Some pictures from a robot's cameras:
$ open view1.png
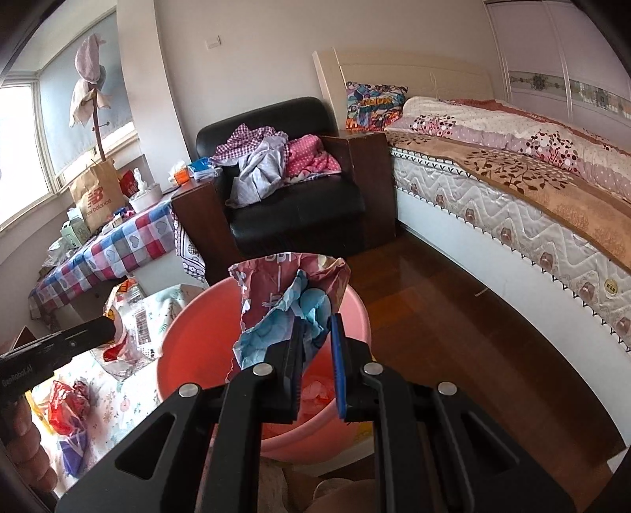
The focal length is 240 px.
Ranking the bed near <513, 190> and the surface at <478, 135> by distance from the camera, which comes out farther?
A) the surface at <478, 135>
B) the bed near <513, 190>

A)

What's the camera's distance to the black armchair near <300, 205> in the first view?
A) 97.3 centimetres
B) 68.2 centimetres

A)

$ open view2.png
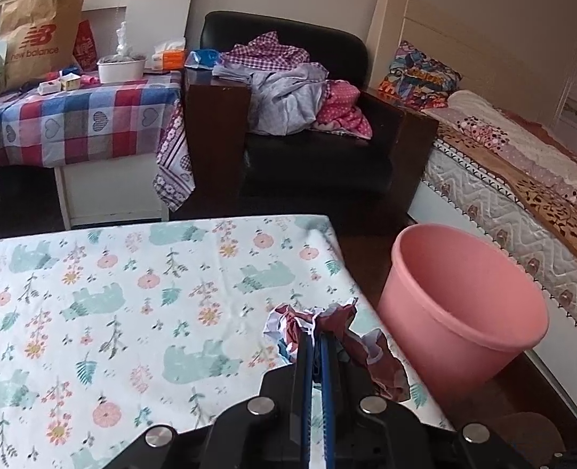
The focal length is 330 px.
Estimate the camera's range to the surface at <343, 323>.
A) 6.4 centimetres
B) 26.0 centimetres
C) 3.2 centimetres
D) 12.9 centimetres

D)

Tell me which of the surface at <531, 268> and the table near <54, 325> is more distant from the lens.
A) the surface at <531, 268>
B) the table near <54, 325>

A)

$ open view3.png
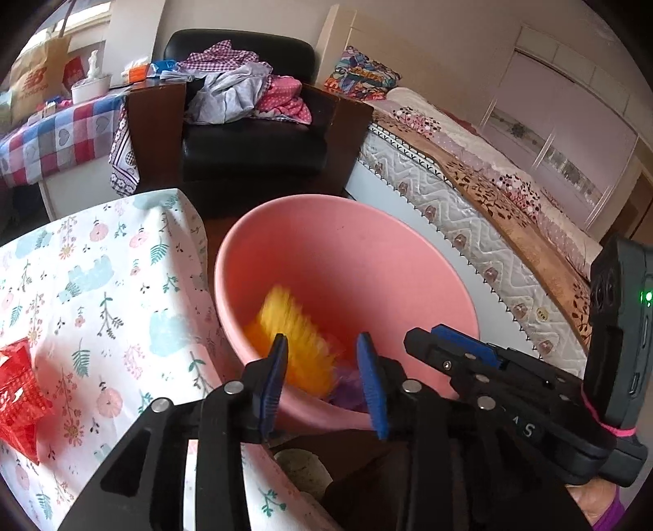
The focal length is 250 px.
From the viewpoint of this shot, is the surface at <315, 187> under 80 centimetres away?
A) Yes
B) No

B)

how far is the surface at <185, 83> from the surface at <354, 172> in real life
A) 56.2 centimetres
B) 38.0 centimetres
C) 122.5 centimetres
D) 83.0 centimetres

D)

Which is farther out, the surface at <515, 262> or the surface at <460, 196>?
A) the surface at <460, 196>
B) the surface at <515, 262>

A)

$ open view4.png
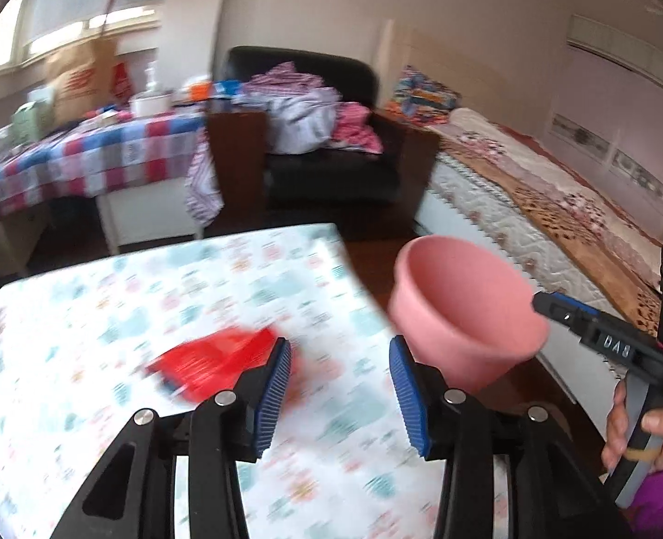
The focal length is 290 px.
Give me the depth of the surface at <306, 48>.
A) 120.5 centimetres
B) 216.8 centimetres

A)

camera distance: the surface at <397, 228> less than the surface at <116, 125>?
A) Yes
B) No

B)

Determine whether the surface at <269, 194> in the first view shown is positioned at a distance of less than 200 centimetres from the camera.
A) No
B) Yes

B)

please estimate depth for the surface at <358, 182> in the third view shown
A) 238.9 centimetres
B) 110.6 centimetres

B)

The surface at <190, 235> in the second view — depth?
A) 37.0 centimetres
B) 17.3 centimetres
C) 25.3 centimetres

A)

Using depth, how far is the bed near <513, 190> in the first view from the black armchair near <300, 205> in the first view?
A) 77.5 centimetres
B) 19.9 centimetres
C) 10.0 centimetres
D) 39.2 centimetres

A)

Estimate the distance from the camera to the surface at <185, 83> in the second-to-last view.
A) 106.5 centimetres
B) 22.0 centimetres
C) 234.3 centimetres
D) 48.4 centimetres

D)

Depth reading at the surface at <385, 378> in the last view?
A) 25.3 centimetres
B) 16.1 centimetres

A)

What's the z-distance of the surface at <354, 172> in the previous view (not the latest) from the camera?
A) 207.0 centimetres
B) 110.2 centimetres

B)

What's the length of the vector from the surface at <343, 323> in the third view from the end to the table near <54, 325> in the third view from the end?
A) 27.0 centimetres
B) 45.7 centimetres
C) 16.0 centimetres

A)

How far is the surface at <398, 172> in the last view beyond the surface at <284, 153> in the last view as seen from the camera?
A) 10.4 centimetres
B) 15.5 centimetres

B)

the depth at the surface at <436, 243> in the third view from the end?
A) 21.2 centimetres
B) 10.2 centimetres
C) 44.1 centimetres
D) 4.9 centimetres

C)

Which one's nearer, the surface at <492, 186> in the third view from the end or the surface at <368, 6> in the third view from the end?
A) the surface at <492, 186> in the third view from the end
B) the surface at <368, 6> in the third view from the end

A)

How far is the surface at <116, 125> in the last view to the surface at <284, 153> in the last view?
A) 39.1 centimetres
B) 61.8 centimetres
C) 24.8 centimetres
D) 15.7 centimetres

B)

